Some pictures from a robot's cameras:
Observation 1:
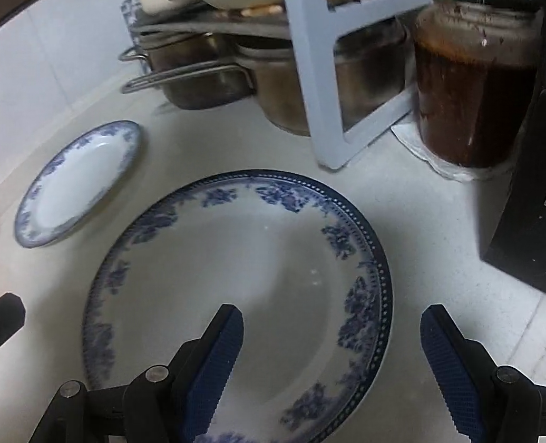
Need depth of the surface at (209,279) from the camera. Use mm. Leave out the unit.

212

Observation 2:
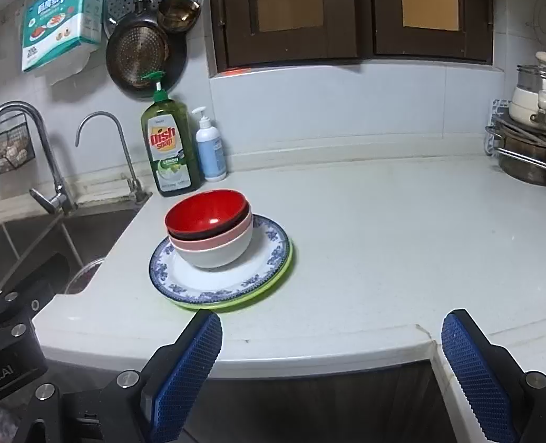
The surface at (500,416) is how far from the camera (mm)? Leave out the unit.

56

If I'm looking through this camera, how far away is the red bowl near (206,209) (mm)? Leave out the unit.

489

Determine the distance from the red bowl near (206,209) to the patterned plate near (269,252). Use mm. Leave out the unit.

117

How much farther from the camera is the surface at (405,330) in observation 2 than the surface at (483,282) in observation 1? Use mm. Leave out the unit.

166

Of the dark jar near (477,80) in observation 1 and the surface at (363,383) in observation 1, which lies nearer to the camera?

surface at (363,383) in observation 1

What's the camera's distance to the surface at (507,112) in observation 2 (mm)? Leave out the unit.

617

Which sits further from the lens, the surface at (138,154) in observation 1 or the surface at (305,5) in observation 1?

surface at (138,154) in observation 1

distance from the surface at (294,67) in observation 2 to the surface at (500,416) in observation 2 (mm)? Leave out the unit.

743

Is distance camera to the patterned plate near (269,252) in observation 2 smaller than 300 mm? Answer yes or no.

no

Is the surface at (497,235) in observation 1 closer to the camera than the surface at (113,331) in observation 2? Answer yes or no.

yes

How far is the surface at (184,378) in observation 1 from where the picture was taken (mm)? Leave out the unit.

76

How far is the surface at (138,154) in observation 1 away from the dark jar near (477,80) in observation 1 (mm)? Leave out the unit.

341

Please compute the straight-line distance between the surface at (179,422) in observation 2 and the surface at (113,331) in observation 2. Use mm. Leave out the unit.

379

